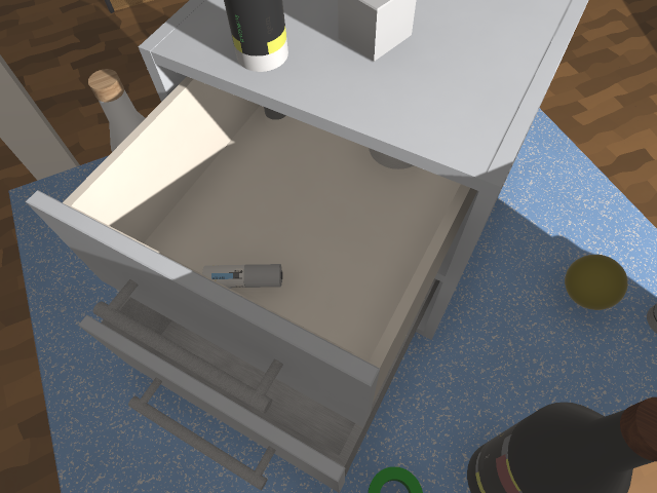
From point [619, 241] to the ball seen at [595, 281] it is 13.4 centimetres.
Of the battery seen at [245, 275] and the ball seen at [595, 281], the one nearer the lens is the battery.
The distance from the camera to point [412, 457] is 52.9 centimetres.
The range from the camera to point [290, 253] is 47.4 centimetres.
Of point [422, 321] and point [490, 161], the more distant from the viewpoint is point [422, 321].
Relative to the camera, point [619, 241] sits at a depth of 65.5 centimetres.
